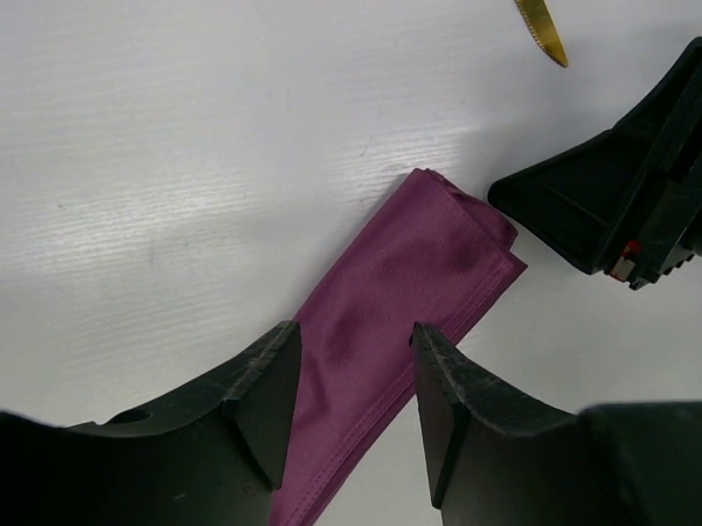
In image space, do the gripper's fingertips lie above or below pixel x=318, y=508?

The gripper's fingertips appear above pixel x=318, y=508 in the picture.

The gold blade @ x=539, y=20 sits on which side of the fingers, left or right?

Right, no doubt.

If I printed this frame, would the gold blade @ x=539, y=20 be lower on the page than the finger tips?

No.

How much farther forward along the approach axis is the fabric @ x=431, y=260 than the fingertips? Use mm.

Something like 85 millimetres.

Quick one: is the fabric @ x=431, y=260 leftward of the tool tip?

no

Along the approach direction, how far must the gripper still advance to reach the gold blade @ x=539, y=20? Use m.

Around 0.209 metres forward.

